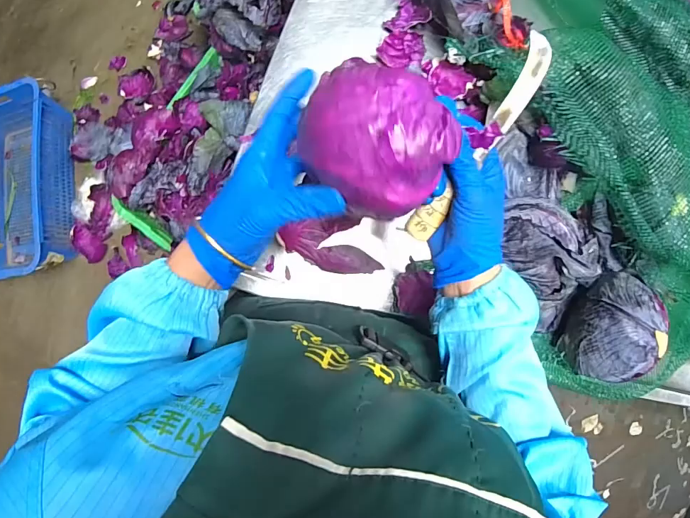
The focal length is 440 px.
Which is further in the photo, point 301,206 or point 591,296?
point 591,296

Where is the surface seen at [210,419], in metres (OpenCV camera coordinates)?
(-0.065, 0.079, 0.196)

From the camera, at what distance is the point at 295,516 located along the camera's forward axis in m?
0.156

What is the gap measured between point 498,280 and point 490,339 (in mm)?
48

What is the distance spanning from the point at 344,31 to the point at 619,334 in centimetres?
54.4

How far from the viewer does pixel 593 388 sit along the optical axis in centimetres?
49.4

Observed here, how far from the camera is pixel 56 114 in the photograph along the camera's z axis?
1118 millimetres

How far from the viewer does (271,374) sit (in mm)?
243

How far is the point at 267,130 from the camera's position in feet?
1.067

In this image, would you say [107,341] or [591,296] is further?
[591,296]

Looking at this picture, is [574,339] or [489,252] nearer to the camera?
[489,252]

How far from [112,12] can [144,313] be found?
1.496 meters

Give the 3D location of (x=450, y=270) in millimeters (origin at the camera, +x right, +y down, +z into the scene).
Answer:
(87, 10, 350)

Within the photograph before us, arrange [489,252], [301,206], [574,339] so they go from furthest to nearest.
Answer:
[574,339]
[489,252]
[301,206]

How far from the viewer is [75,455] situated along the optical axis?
149mm

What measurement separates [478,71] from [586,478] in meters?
0.509

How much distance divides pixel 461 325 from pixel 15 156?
165.4 centimetres

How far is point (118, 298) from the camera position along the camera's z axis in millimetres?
301

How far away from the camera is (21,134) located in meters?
1.258

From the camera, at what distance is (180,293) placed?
0.312 metres

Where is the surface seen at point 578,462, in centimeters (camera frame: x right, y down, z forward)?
(20.1, 17.3, 30.4)

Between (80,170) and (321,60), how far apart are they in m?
1.162

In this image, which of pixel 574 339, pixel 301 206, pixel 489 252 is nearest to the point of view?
pixel 301 206
